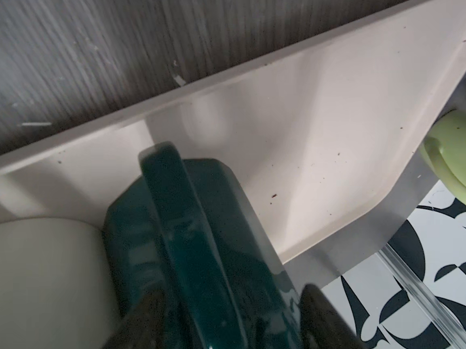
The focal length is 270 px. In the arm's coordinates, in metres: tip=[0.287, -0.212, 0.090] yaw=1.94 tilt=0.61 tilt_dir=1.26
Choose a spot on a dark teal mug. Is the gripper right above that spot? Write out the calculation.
Dark teal mug: pixel (186, 240)
Spot straight below the gripper: (227, 301)
Gap right in the picture ≈ -0.006 m
Gap up in the picture ≈ 0.013 m
Picture right, in the arm's axes = (cos(yaw), sin(yaw)) = (cos(1.94), sin(1.94)) = (-0.361, 0.933)
Picture up, in the arm's axes = (-sin(yaw), cos(yaw)) = (-0.933, -0.361)
Move = gap right × picture right + gap up × picture up = -0.006 × (-0.361, 0.933) + 0.013 × (-0.933, -0.361) = (-0.010, -0.010) m
New position = tip + move = (0.287, -0.212) + (-0.010, -0.010) = (0.277, -0.222) m
Distance to move = √((-0.010)² + (-0.010)²) = 0.014 m
Lined up (within 0.02 m)? 0.014 < 0.02, so yes
